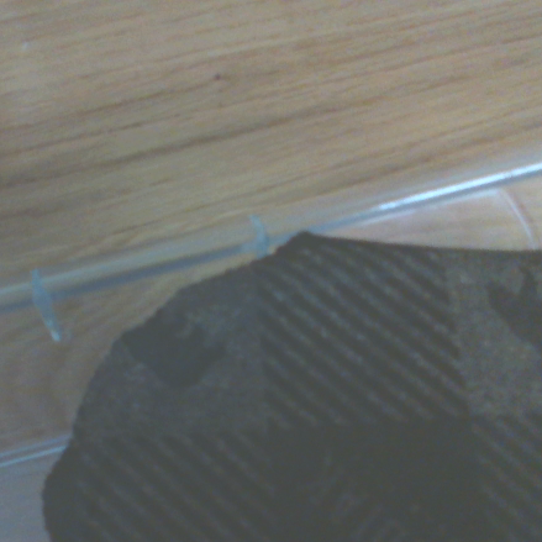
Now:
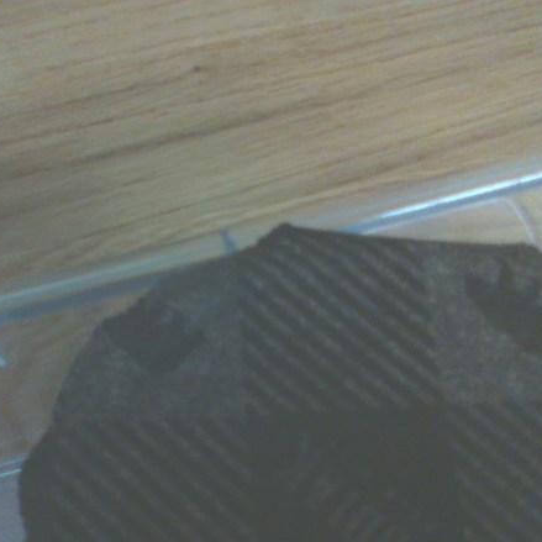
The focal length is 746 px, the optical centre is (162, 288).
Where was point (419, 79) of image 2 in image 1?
[423, 87]
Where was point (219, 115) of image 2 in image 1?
[239, 120]
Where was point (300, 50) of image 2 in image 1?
[313, 59]
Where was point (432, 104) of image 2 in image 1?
[435, 110]
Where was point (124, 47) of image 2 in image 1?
[150, 57]
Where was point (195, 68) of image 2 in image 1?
[217, 76]
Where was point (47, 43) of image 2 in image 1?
[79, 54]
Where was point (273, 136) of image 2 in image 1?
[289, 139]
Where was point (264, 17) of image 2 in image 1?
[280, 29]
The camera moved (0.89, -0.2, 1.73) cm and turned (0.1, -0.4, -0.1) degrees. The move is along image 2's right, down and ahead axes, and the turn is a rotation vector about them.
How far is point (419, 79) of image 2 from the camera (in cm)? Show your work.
Same point in image 1: (423, 87)
Lens distortion: small
With the camera's turn undone = (423, 87) rotated by (-0.1, 0.4, 0.1) degrees = (429, 88)
Parallax in x = 429 − 419 = 10 px
Pixels from centre = 429 − 162 = 267 px
Depth = (focal length × move right − pixels from centre × move ahead) ÷ parallax = (746 × 0.89 − 267 × 1.73) ÷ 10 = (663.94 − 461.91) ÷ 10 = 202.03 ÷ 10 = 20.2 cm
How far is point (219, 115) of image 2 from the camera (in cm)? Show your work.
Same point in image 1: (239, 120)
Lens distortion: small
With the camera's turn undone = (239, 120) rotated by (-0.1, 0.4, 0.1) degrees = (245, 121)
Parallax in x = 245 − 219 = 26 px
Pixels from centre = 245 − 162 = 83 px
Depth = (focal length × move right − pixels from centre × move ahead) ÷ parallax = (746 × 0.89 − 83 × 1.73) ÷ 26 = (663.94 − 143.59) ÷ 26 = 520.35 ÷ 26 = 20.0 cm
